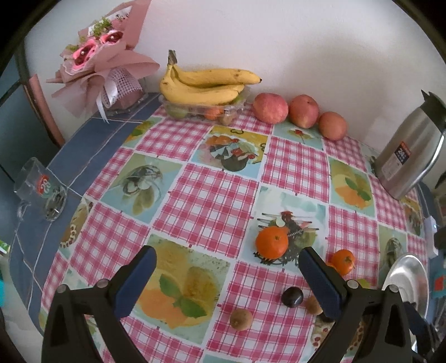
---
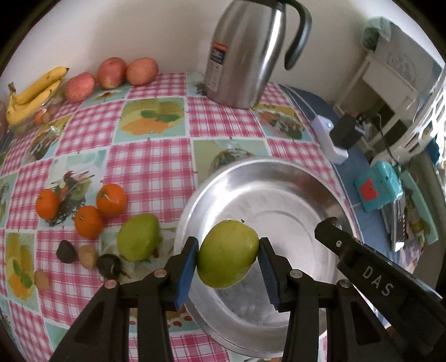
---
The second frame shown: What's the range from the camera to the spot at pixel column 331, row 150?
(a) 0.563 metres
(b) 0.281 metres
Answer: b
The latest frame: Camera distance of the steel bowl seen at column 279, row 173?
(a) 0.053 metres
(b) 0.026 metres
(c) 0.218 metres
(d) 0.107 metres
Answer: c
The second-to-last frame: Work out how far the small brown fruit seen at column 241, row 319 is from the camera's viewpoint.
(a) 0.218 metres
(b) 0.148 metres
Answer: b
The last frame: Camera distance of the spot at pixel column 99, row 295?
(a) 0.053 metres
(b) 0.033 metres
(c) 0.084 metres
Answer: a
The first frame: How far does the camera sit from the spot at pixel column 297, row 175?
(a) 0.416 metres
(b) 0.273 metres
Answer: b
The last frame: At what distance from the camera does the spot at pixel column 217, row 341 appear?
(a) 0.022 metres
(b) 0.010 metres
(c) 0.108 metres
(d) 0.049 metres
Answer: c
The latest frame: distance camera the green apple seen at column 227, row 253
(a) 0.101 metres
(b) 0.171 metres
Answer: a
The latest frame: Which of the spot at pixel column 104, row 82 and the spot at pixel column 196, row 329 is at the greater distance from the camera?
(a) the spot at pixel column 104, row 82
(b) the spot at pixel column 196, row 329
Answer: a
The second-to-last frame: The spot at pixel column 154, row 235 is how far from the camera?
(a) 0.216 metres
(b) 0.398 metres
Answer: a
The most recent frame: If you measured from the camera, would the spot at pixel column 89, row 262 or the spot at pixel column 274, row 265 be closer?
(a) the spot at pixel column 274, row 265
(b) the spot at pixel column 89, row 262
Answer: a
